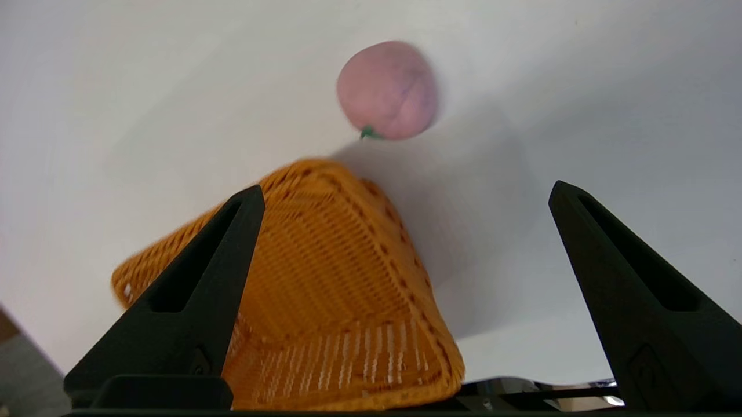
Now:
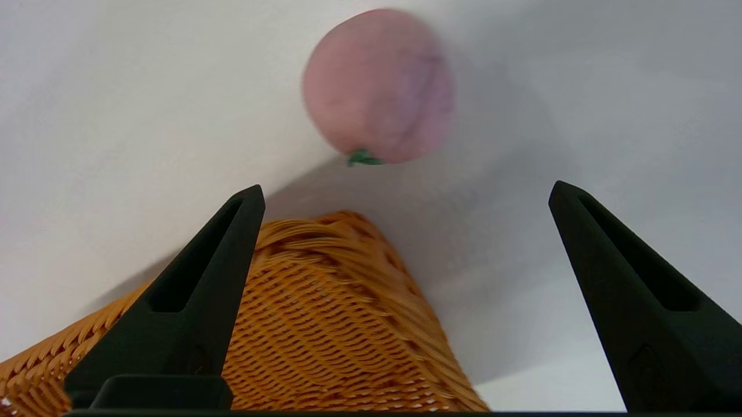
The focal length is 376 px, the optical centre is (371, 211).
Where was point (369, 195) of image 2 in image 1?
[381, 168]
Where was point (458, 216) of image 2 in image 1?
[447, 189]
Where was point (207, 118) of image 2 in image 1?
[274, 107]
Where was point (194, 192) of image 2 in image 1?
[260, 161]
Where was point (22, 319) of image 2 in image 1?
hidden
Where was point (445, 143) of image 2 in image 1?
[437, 131]
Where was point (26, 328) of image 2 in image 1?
hidden
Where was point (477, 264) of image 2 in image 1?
[463, 229]
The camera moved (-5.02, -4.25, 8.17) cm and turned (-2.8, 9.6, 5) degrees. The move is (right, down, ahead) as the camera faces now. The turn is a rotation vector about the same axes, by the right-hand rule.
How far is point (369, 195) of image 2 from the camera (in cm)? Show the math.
In image 1: (381, 168)
Lens distortion: small
Corrected for the turn = (381, 168) rotated by (2.8, -9.6, -5) degrees = (313, 151)
Parallax in x = 313 - 369 = -56 px
Pixels from centre = 313 - 371 = -58 px
Depth = (focal length * move right - pixels from centre * move ahead) / parallax = (376 * (-5.02) - (-58) * 8.17) / (-56) = (-1887.52 - (-473.86)) / (-56) = -1413.66 / (-56) = 25.2 cm
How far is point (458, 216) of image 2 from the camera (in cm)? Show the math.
In image 1: (447, 189)
Lens distortion: small
Corrected for the turn = (447, 189) rotated by (2.8, -9.6, -5) degrees = (380, 167)
Parallax in x = 380 - 458 = -78 px
Pixels from centre = 380 - 371 = 9 px
Depth = (focal length * move right - pixels from centre * move ahead) / parallax = (376 * (-5.02) - 9 * 8.17) / (-78) = (-1887.52 - 73.53) / (-78) = -1961.05 / (-78) = 25.1 cm
